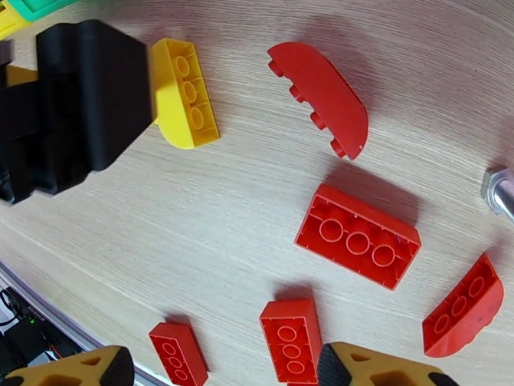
the yellow lego located at (x=186, y=118) separation from fingertips (millimetres): 123
